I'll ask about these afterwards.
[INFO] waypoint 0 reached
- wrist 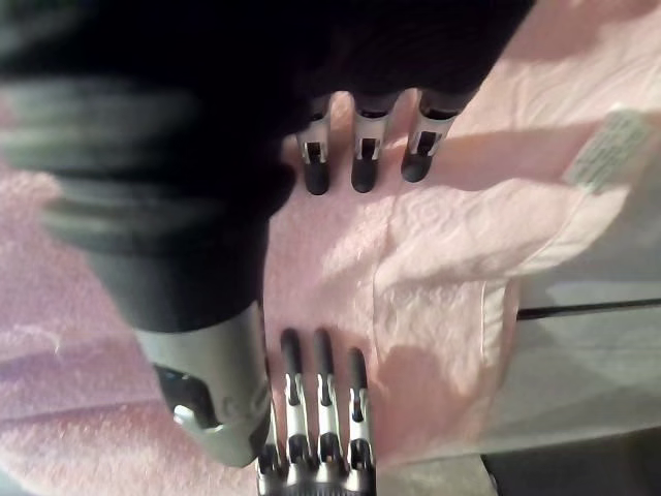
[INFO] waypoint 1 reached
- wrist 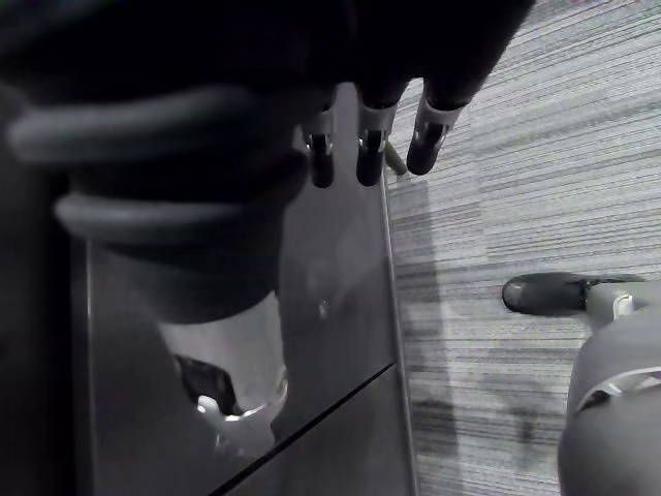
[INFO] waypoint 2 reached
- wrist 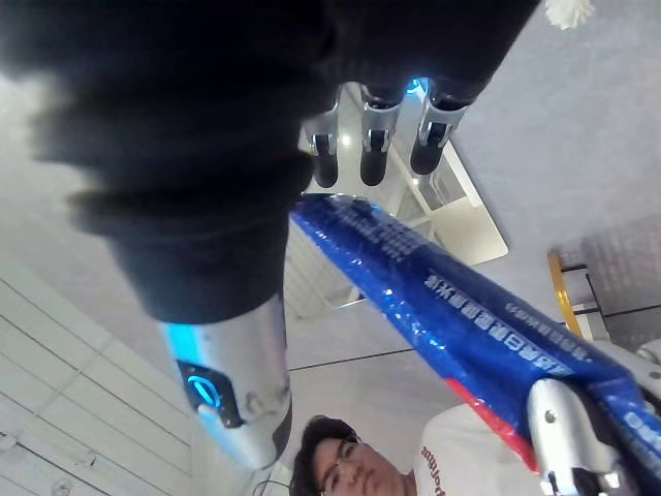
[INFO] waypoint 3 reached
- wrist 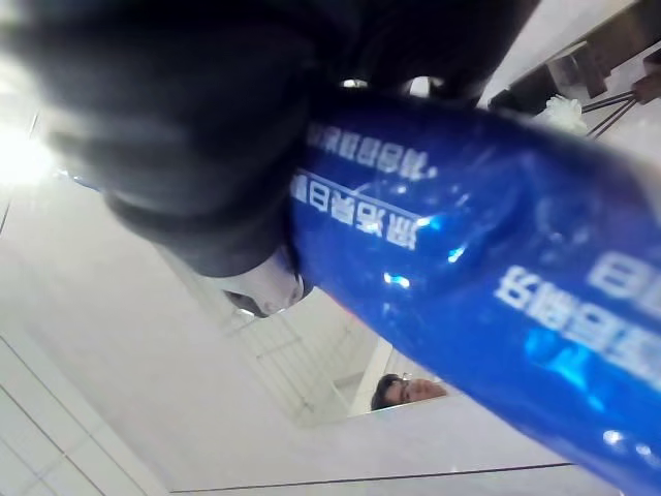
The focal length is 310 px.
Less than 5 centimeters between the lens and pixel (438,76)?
No.
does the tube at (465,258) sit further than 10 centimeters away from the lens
No.
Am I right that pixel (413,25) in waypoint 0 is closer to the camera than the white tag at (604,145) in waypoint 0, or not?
Yes.
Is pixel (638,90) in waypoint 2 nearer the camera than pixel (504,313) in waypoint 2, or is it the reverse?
When pixel (638,90) in waypoint 2 and pixel (504,313) in waypoint 2 are compared by distance to the camera, the closer is pixel (504,313) in waypoint 2.
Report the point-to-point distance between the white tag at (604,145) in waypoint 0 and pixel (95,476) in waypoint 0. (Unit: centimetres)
The distance separating the white tag at (604,145) in waypoint 0 and pixel (95,476) in waypoint 0 is roughly 41.4 centimeters.
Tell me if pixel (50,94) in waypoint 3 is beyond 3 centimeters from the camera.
Yes.
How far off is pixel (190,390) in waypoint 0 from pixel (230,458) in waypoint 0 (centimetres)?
The distance of pixel (230,458) in waypoint 0 from pixel (190,390) in waypoint 0 is about 3.5 centimeters.
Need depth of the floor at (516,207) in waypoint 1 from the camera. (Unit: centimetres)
Along the camera's viewing axis, the floor at (516,207) in waypoint 1 is 55.9 centimeters out.
